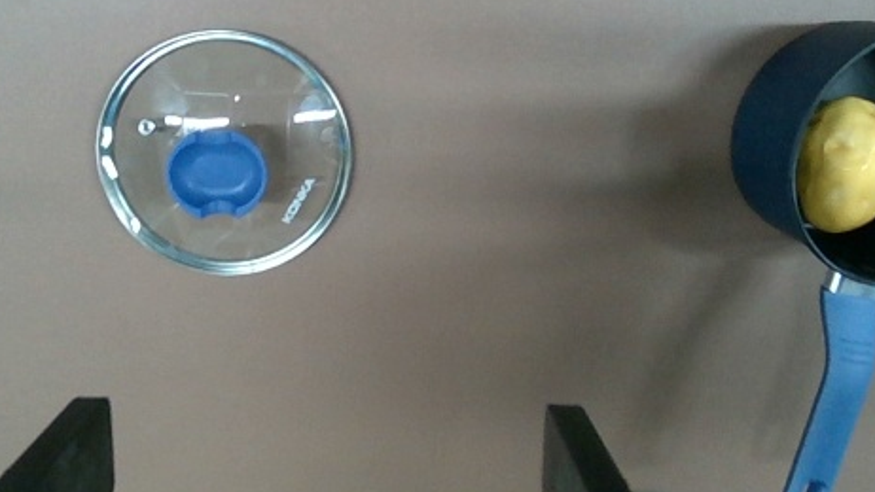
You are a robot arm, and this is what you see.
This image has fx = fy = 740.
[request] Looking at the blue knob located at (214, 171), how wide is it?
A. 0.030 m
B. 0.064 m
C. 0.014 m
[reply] B
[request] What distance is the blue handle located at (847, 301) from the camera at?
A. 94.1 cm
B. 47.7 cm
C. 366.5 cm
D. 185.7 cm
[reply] B
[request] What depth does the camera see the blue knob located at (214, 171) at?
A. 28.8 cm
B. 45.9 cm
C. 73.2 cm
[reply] B
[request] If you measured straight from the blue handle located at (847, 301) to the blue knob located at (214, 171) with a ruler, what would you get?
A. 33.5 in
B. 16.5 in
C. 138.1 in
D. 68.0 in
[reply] B
